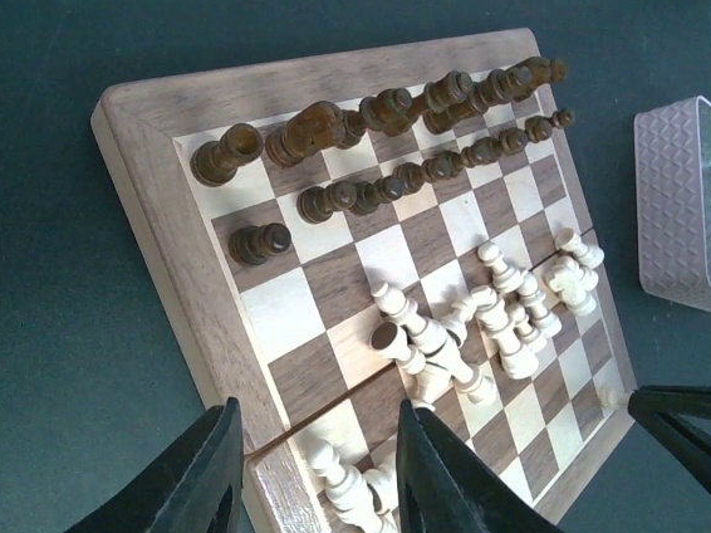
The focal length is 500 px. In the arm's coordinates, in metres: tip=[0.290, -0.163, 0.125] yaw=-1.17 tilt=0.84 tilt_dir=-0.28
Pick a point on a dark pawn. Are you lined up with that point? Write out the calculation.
Dark pawn: pixel (318, 203)
Spot straight below the gripper: (150, 388)
Gap right in the image ≈ 0.052 m
Gap up in the image ≈ 0.074 m
Image right, in the arm's axes = (cos(yaw), sin(yaw)) = (cos(-1.17), sin(-1.17)) = (0.390, -0.921)
Image up, in the arm's axes = (-sin(yaw), cos(yaw)) = (0.921, 0.390)
Move = gap right × image right + gap up × image up = 0.052 × (0.390, -0.921) + 0.074 × (0.921, 0.390) = (0.088, -0.019) m
Goal = tip + move = (0.290, -0.163) + (0.088, -0.019) = (0.378, -0.182) m
Length of the move = √(0.088² + (-0.019)²) = 0.090 m
Lined up (within 0.02 m)? 0.090 ≥ 0.02, so no
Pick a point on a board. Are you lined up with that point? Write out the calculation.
Board: pixel (273, 335)
Spot straight below the gripper: (150, 388)
Gap right in the image ≈ 0.039 m
Gap up in the image ≈ 0.020 m
Image right, in the arm's axes = (cos(yaw), sin(yaw)) = (cos(-1.17), sin(-1.17)) = (0.390, -0.921)
Image up, in the arm's axes = (-sin(yaw), cos(yaw)) = (0.921, 0.390)
Move = gap right × image right + gap up × image up = 0.039 × (0.390, -0.921) + 0.020 × (0.921, 0.390) = (0.034, -0.028) m
Goal = tip + move = (0.290, -0.163) + (0.034, -0.028) = (0.324, -0.191) m
Length of the move = √(0.034² + (-0.028)²) = 0.044 m
Lined up (within 0.02 m)? 0.044 ≥ 0.02, so no
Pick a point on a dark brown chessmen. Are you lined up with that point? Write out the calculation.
Dark brown chessmen: pixel (217, 161)
Spot straight below the gripper: (150, 388)
Gap right in the image ≈ 0.007 m
Gap up in the image ≈ 0.080 m
Image right, in the arm's axes = (cos(yaw), sin(yaw)) = (cos(-1.17), sin(-1.17)) = (0.390, -0.921)
Image up, in the arm's axes = (-sin(yaw), cos(yaw)) = (0.921, 0.390)
Move = gap right × image right + gap up × image up = 0.007 × (0.390, -0.921) + 0.080 × (0.921, 0.390) = (0.076, 0.025) m
Goal = tip + move = (0.290, -0.163) + (0.076, 0.025) = (0.366, -0.138) m
Length of the move = √(0.076² + 0.025²) = 0.080 m
Lined up (within 0.02 m)? 0.080 ≥ 0.02, so no
